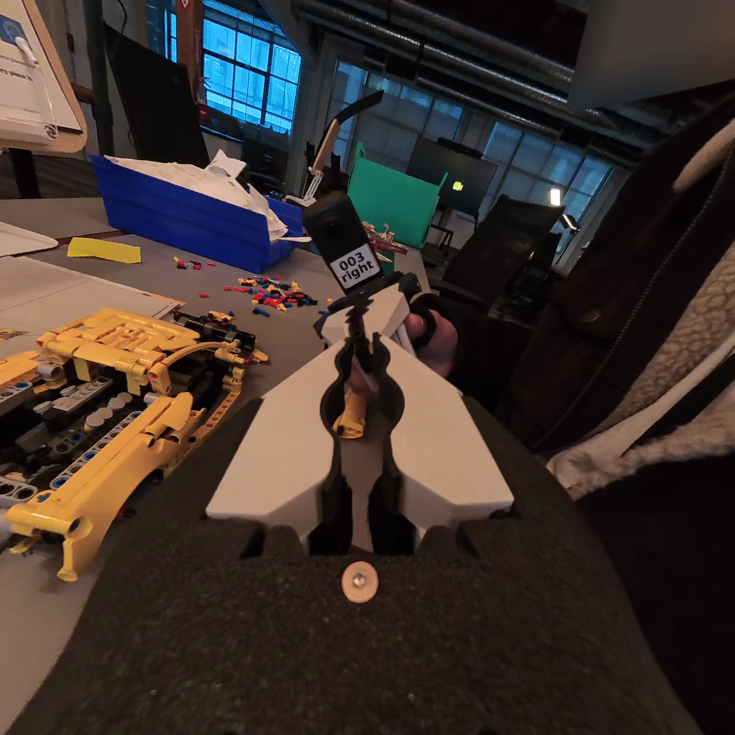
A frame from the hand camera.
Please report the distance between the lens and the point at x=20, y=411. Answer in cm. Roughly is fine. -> 18cm
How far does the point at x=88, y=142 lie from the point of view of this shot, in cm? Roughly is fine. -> 365cm
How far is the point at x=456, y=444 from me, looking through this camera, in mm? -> 80mm
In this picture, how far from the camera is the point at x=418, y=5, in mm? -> 3871mm
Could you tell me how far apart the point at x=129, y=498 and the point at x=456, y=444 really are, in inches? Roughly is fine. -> 8in
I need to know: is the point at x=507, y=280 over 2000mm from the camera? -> No
